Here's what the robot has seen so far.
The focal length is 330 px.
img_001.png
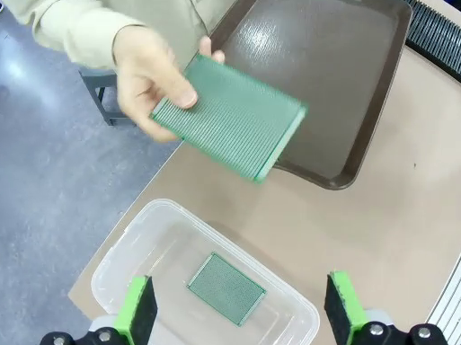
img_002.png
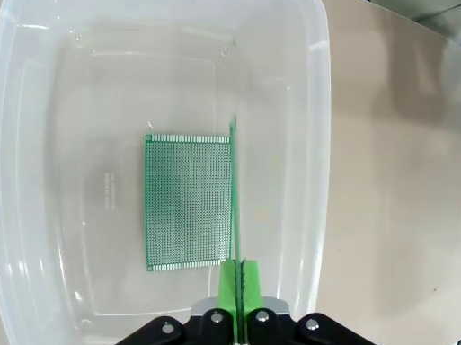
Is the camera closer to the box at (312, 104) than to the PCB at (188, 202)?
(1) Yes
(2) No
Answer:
1
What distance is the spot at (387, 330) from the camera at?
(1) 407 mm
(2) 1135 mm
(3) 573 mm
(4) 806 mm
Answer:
1
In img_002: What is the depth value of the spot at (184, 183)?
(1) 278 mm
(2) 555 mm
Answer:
1
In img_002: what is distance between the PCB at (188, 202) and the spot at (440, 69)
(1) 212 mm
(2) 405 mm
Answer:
2
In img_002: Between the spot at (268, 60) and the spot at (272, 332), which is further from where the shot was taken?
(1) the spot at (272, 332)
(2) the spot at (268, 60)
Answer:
2
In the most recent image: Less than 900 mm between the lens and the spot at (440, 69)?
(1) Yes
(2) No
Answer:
1
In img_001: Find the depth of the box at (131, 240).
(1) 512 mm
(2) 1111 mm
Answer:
1
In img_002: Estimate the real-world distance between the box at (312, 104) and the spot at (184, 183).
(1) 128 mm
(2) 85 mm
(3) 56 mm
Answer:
1
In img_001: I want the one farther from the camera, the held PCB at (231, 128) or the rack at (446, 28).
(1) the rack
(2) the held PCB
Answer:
1
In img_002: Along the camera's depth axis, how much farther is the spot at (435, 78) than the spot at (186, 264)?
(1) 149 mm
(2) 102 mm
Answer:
2
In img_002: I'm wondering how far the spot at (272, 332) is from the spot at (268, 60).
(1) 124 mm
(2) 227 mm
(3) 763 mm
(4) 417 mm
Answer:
2
